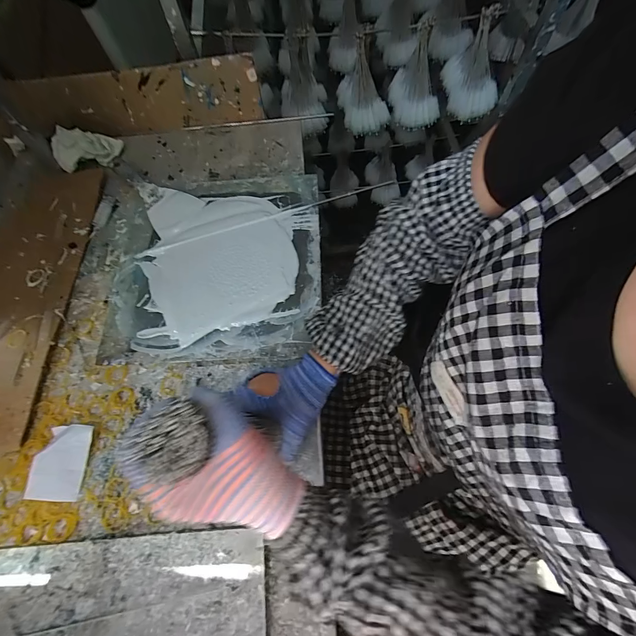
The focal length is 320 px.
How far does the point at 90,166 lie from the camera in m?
0.62

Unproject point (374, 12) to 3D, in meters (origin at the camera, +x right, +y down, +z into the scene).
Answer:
(0.188, -1.011, 1.072)

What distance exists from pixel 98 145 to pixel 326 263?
0.87m

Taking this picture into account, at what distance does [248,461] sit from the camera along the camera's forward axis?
0.23 m

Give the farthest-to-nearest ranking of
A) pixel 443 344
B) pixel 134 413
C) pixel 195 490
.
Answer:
pixel 134 413, pixel 443 344, pixel 195 490

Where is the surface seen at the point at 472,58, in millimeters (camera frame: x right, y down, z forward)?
(358, -600, 750)

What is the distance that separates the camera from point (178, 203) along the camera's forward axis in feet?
1.88

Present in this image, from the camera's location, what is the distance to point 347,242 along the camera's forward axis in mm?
1265

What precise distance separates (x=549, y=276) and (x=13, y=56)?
103.1 cm

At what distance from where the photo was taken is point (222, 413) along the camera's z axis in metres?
0.23

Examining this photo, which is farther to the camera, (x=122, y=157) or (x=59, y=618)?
(x=122, y=157)

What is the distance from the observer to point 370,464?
1.608 ft

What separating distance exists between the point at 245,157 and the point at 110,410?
1.657 feet

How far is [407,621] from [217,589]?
24.1 cm

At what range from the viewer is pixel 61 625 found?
354mm

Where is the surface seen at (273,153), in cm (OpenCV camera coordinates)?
(-8.8, -32.1, 63.3)

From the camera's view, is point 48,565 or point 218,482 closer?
point 218,482

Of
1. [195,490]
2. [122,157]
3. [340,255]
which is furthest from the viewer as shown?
[340,255]

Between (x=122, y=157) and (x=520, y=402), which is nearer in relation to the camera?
(x=520, y=402)

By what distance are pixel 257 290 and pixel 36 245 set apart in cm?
39.5

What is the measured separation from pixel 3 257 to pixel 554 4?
107.3 centimetres

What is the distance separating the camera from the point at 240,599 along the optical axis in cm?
36.2

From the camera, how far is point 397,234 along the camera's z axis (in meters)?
0.38
